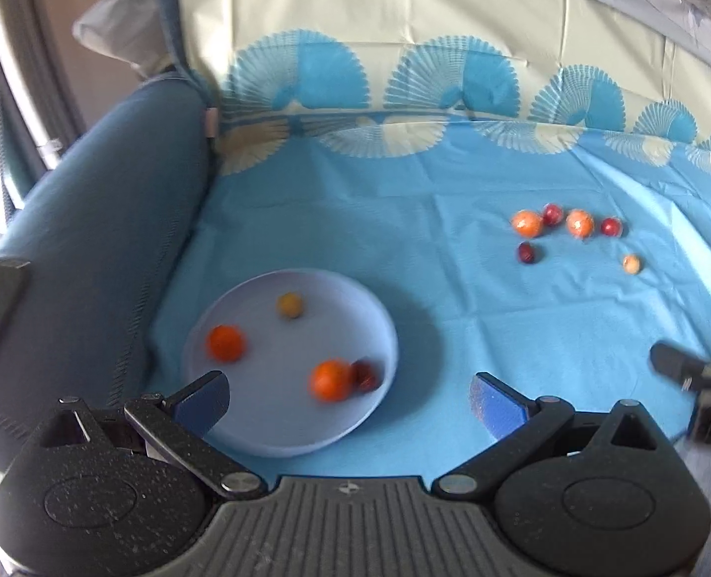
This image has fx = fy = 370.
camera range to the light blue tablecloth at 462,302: 39.2 centimeters
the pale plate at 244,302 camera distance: 37.8 centimeters
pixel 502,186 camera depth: 52.1 centimeters
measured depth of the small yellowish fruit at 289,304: 37.2 centimeters
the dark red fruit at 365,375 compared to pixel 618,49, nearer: the dark red fruit at 365,375
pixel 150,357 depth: 34.4 centimeters
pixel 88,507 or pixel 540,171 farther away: pixel 540,171
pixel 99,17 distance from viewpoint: 39.6 centimeters
